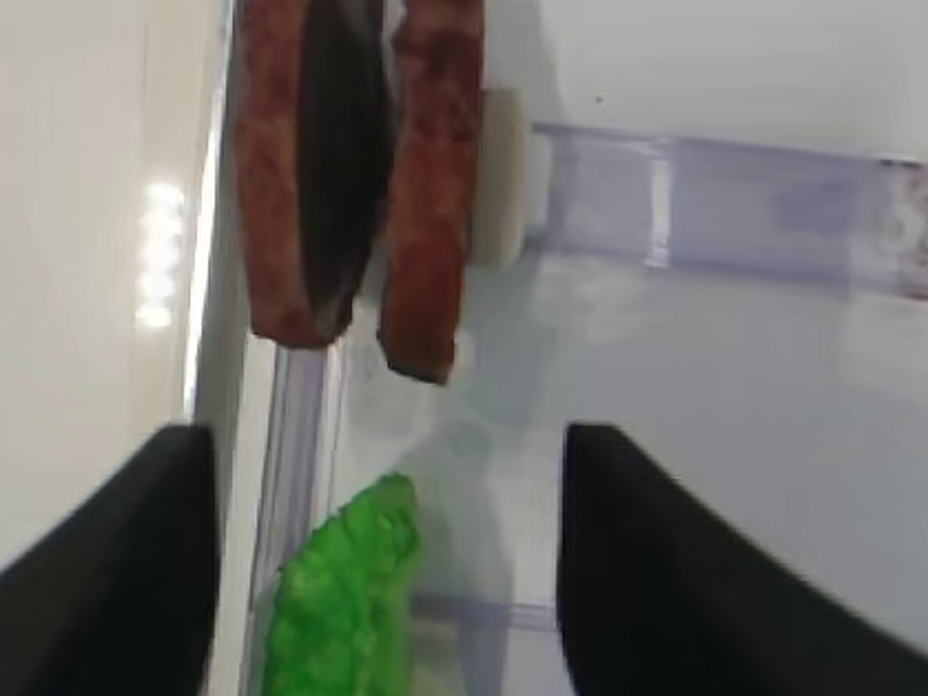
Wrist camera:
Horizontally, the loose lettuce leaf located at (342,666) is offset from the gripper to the left.
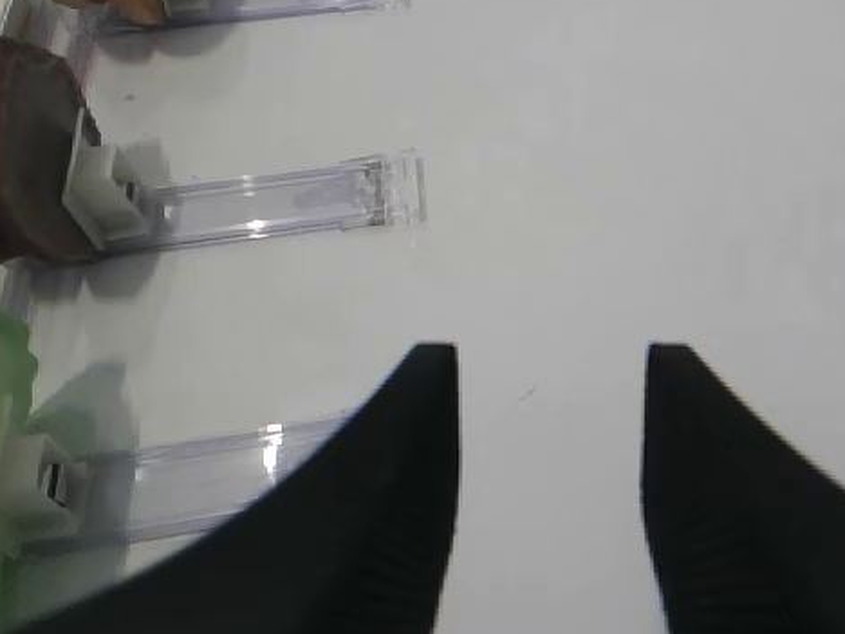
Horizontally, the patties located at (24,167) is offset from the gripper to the left.
